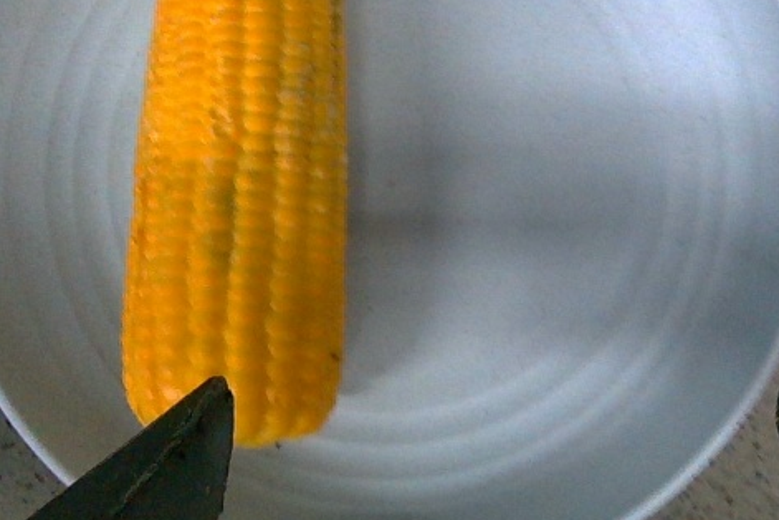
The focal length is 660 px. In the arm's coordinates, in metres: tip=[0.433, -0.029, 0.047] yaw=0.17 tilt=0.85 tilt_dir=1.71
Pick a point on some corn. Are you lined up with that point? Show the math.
Corn: pixel (237, 240)
Where the gripper would land if lowered vertically: (464, 422)
Gap right in the picture ≈ -0.052 m
Gap up in the picture ≈ 0.033 m
Picture right, in the arm's axes = (cos(yaw), sin(yaw)) = (cos(0.17), sin(0.17)) = (0.986, 0.169)
Picture up, in the arm's axes = (-sin(yaw), cos(yaw)) = (-0.169, 0.986)
Move = gap right * picture right + gap up * picture up = -0.052 * (0.986, 0.169) + 0.033 * (-0.169, 0.986) = (-0.057, 0.024) m
Goal = tip + move = (0.433, -0.029) + (-0.057, 0.024) = (0.376, -0.005) m
Length of the move = sqrt((-0.057)^2 + 0.024^2) = 0.062 m
Lined up (within 0.02 m)? 0.062 >= 0.02, so no
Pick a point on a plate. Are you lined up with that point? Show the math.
Plate: pixel (586, 161)
Where the gripper would land if lowered vertically: (464, 422)
Gap right in the picture ≈ 0.033 m
Gap up in the picture ≈ 0.073 m
Picture right, in the arm's axes = (cos(yaw), sin(yaw)) = (cos(0.17), sin(0.17)) = (0.986, 0.169)
Picture up, in the arm's axes = (-sin(yaw), cos(yaw)) = (-0.169, 0.986)
Move = gap right * picture right + gap up * picture up = 0.033 * (0.986, 0.169) + 0.073 * (-0.169, 0.986) = (0.020, 0.078) m
Goal = tip + move = (0.433, -0.029) + (0.020, 0.078) = (0.453, 0.049) m
Length of the move = sqrt(0.020^2 + 0.078^2) = 0.081 m
Lined up (within 0.02 m)? 0.081 >= 0.02, so no
